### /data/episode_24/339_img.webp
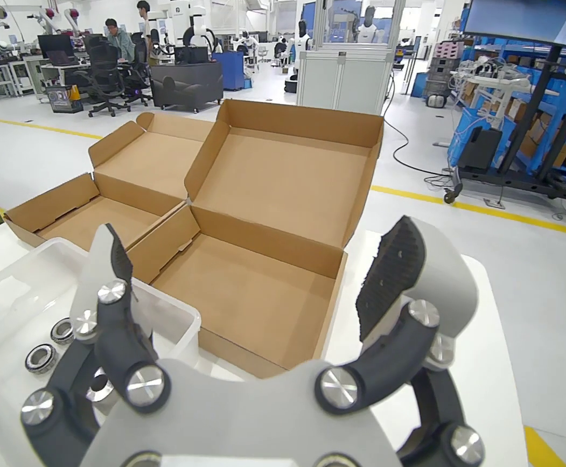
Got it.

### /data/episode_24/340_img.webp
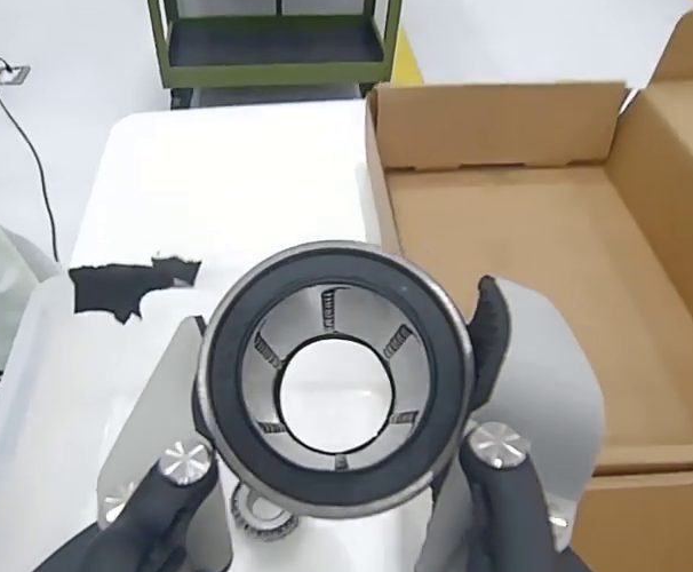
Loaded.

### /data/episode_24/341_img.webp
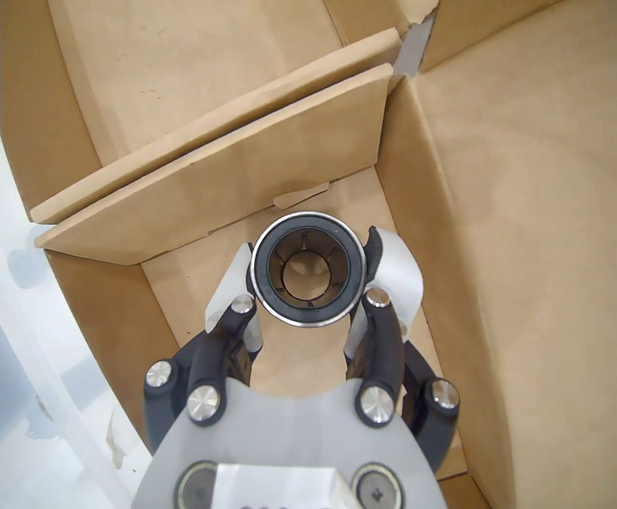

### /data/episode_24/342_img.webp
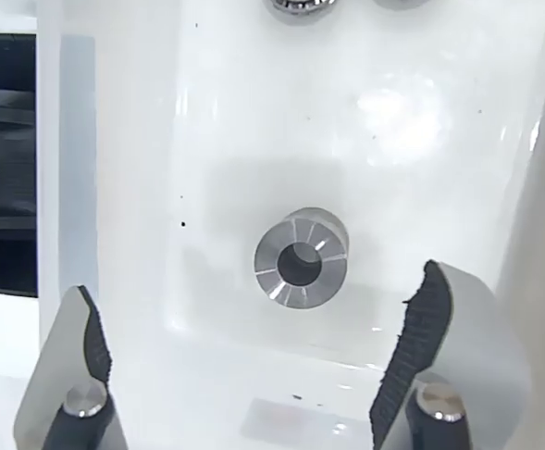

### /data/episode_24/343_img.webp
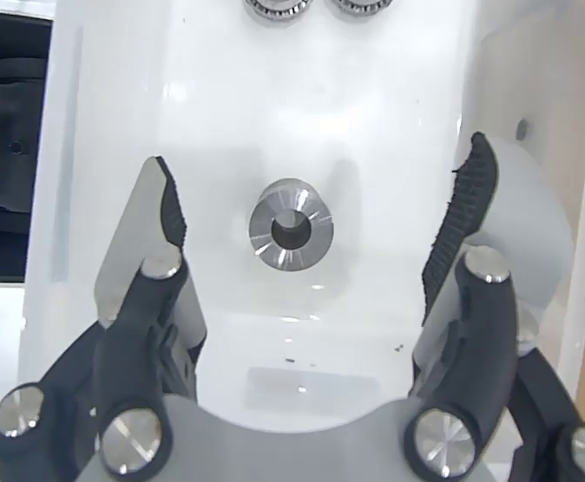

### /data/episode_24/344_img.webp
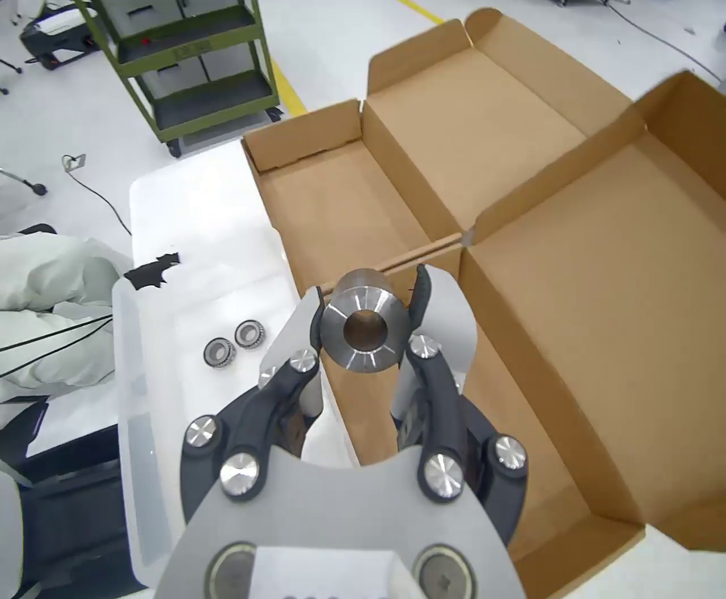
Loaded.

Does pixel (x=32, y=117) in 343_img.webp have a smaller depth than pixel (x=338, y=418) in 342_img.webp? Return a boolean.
False

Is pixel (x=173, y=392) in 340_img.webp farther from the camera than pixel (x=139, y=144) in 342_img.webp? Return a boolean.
False

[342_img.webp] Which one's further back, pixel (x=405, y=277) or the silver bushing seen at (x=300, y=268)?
Pixel (x=405, y=277)

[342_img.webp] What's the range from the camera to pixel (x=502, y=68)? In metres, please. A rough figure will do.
0.20 m

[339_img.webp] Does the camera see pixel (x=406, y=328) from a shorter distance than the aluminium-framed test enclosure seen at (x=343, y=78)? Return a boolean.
True

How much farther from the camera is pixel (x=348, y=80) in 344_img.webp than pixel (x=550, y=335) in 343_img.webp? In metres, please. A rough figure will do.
1.40 m

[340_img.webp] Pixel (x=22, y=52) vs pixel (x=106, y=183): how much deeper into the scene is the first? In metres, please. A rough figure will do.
1.29 m

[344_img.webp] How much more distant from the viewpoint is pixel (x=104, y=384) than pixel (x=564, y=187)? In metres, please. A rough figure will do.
0.31 m

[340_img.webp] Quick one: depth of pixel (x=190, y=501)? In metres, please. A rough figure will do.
0.08 m

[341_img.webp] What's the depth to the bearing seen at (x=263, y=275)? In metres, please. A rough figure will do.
0.10 m

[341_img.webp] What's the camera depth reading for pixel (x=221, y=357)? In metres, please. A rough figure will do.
0.07 m

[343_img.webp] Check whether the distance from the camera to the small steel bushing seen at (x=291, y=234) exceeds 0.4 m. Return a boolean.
False

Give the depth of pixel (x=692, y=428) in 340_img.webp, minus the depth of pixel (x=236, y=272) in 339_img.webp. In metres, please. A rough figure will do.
-0.15 m

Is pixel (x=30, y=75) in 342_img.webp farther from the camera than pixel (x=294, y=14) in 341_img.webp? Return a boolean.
True

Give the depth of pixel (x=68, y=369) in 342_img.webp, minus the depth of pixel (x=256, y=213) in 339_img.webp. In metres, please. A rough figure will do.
-0.38 m

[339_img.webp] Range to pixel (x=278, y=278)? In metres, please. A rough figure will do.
0.46 m

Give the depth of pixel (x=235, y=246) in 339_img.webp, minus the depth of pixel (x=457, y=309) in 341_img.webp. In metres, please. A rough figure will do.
0.40 m

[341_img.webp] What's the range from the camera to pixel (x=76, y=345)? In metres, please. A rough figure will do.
0.12 m

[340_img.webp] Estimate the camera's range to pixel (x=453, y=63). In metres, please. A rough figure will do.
1.74 m

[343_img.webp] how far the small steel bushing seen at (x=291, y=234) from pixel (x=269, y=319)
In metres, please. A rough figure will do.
0.08 m

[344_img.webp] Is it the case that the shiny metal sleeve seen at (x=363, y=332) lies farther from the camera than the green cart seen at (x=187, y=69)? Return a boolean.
False

